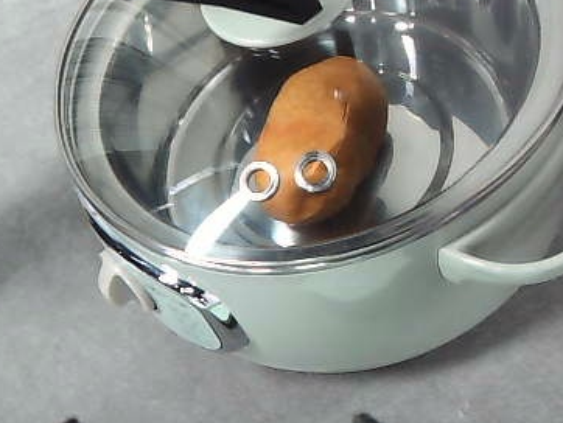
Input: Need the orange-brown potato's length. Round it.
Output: About 4 inches.
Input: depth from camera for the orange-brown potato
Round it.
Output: About 13 inches.
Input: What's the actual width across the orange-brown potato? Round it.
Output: About 2 inches.
